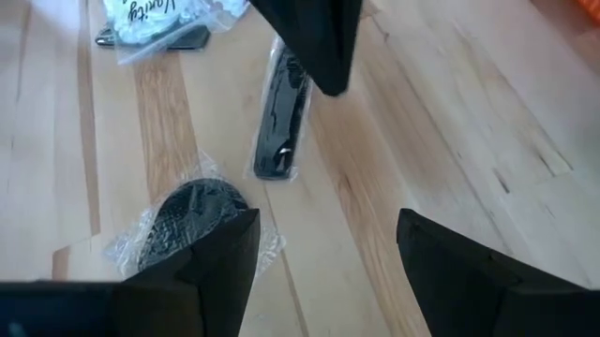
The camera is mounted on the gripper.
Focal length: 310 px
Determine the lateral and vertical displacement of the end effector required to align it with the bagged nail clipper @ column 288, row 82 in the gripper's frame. left 1.9 centimetres; up 3.7 centimetres
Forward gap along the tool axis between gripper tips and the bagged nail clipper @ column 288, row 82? 13.2 centimetres
